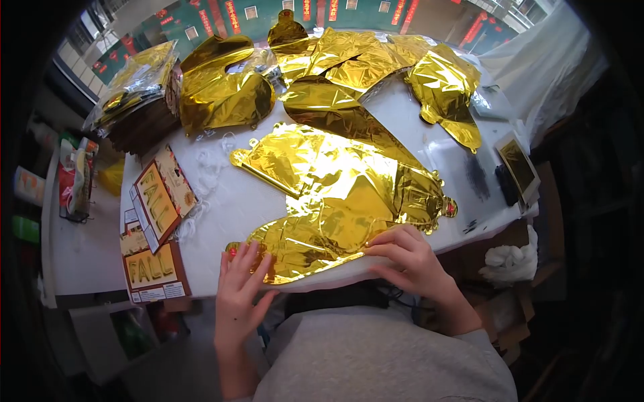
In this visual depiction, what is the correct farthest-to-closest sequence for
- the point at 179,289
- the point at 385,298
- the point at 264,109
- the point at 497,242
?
the point at 497,242, the point at 385,298, the point at 264,109, the point at 179,289

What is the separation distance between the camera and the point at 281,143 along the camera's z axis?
369mm

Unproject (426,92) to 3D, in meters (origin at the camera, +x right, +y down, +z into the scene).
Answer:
(0.235, -0.295, 0.398)

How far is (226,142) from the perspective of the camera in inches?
14.00

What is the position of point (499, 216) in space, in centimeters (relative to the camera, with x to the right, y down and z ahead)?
(42.3, 0.7, 38.4)

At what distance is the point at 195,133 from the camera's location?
14.13 inches

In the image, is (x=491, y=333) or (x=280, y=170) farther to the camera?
(x=491, y=333)

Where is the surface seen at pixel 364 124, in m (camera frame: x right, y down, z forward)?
(0.067, -0.170, 0.363)

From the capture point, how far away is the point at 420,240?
0.909 feet

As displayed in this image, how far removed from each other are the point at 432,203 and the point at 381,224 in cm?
11.7

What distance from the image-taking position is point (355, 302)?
0.408m

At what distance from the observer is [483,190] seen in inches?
15.17

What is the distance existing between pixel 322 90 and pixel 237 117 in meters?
0.173

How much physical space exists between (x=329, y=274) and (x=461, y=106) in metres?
0.512

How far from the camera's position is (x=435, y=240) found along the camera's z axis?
0.359 m

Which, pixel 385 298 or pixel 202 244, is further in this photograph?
pixel 385 298

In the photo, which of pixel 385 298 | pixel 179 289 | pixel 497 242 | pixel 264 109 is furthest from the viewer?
pixel 497 242

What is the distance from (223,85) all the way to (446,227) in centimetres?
53.9

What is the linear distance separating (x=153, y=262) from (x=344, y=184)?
16.64 inches

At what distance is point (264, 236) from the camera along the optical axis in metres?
0.341

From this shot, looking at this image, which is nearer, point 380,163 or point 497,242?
point 380,163

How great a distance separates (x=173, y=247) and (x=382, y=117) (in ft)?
1.645

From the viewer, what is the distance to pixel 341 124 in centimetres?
36.8
